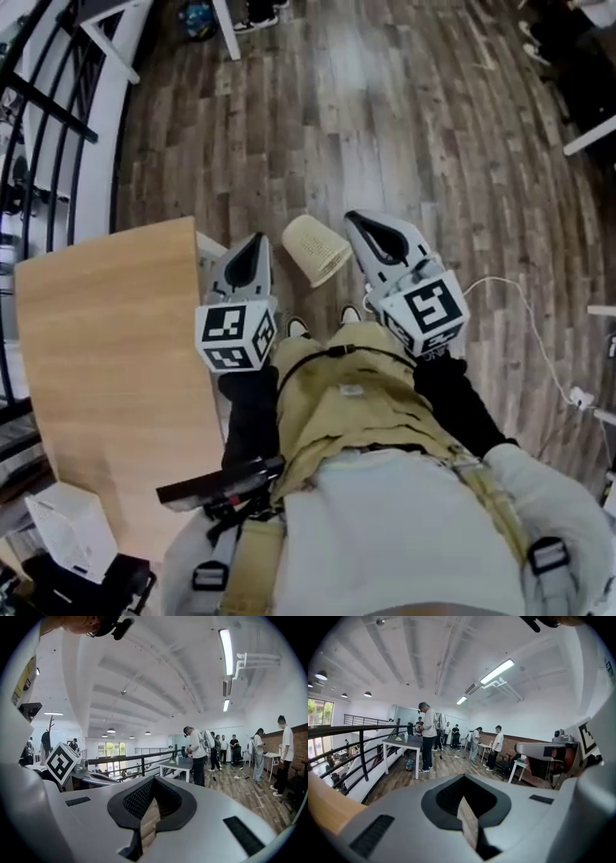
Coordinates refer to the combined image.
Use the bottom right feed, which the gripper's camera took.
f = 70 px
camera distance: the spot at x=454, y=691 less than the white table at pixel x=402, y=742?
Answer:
no
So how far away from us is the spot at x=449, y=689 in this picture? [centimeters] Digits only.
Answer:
391
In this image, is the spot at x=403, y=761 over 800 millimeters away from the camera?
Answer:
yes
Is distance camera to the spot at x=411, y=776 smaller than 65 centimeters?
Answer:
no
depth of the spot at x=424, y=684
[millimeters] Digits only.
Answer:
3662
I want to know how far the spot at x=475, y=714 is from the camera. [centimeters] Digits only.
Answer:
519
